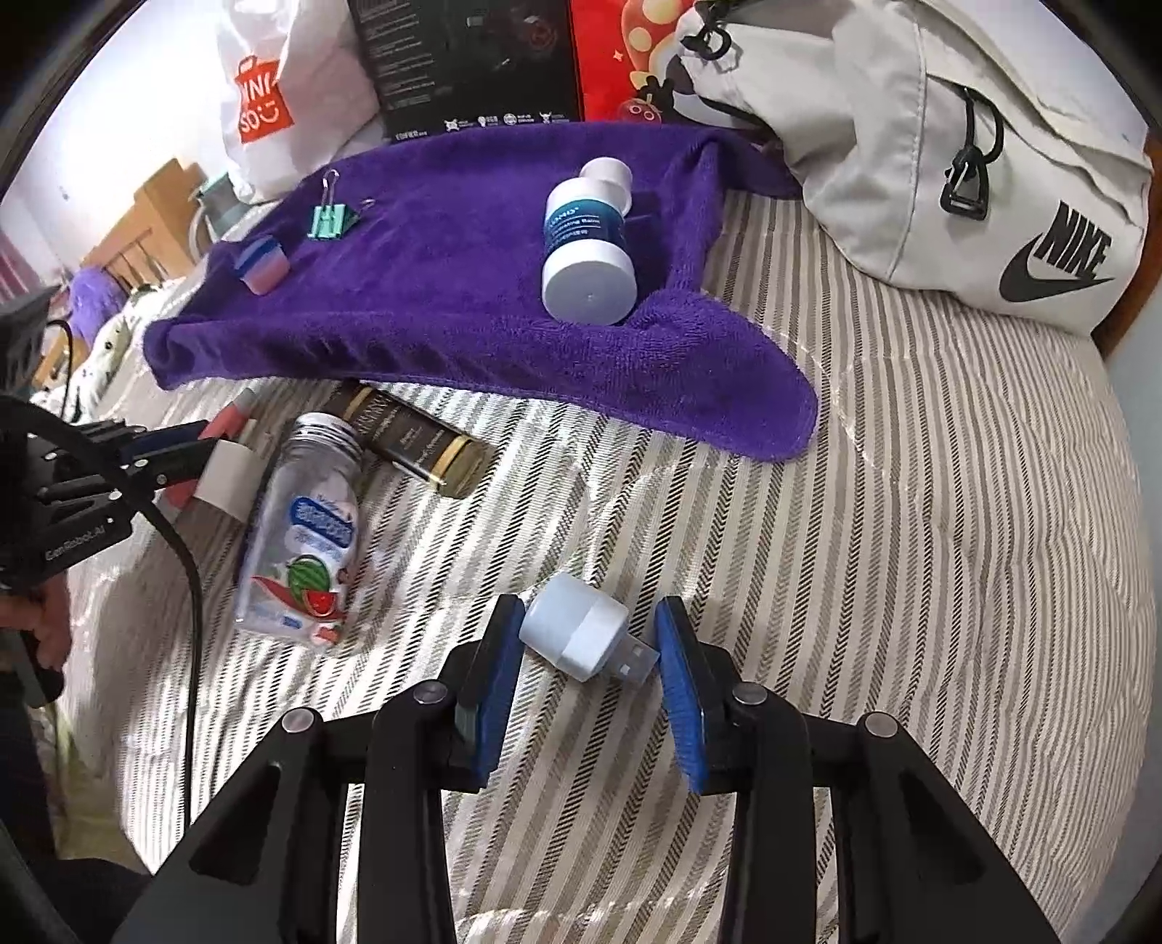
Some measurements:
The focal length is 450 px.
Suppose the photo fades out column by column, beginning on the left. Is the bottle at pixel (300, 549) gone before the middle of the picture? yes
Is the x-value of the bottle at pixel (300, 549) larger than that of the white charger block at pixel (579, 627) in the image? no
